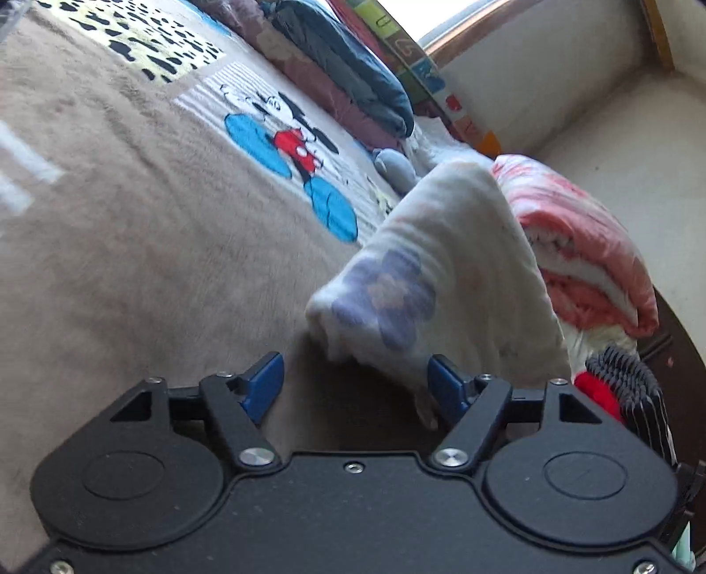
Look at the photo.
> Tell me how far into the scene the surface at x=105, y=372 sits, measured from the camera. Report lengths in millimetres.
About 84 millimetres.
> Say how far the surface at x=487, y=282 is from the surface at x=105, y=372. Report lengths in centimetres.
About 18.2 centimetres.
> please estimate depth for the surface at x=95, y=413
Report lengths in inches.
About 2.9 inches.
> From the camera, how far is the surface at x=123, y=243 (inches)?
About 4.6 inches.
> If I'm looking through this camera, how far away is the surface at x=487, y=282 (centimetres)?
About 17.1 centimetres.
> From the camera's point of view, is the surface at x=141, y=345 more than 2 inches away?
Yes.
